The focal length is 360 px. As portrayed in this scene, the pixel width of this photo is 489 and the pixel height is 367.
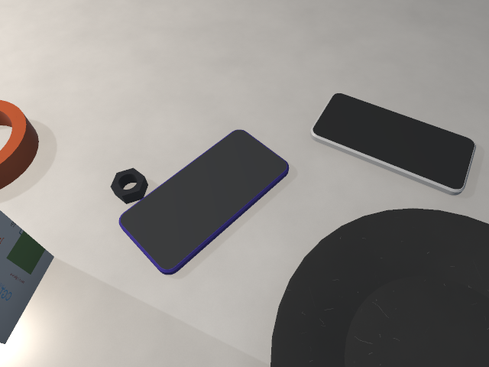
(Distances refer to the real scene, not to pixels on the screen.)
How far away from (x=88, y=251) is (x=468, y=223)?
298mm

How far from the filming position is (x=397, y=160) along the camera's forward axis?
32.4cm

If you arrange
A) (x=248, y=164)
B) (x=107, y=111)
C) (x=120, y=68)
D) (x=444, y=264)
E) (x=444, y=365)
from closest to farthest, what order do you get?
1. (x=444, y=365)
2. (x=444, y=264)
3. (x=248, y=164)
4. (x=107, y=111)
5. (x=120, y=68)

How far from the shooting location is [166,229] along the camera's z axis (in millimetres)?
289

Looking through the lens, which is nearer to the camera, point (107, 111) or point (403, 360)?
point (403, 360)

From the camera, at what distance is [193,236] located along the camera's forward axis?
0.936ft

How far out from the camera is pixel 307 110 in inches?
14.65

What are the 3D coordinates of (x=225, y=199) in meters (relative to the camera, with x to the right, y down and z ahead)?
(-0.016, 0.013, 0.304)

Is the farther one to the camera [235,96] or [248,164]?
[235,96]

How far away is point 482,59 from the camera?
16.27 inches

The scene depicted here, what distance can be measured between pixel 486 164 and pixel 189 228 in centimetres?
27.5

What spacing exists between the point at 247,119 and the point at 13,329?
0.855ft

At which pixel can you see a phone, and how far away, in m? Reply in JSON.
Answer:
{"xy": [202, 200], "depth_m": 0.304}

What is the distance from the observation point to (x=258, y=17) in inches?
18.36

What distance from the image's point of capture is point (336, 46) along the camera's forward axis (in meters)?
0.430

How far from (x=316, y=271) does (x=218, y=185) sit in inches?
4.31

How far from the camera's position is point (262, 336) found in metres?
0.251

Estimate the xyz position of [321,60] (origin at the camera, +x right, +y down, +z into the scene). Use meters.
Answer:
(0.088, -0.141, 0.416)
